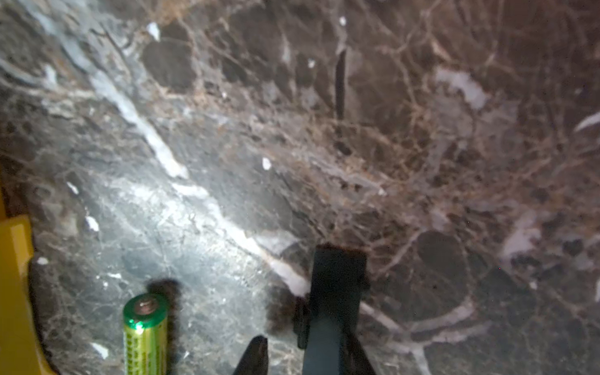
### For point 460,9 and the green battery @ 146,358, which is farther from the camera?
the green battery @ 146,358

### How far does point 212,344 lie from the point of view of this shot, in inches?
4.2 in

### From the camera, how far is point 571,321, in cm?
8.9 cm

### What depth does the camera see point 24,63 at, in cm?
8.5 cm

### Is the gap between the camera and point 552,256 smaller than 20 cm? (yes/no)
yes

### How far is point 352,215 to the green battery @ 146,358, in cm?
8.6 cm

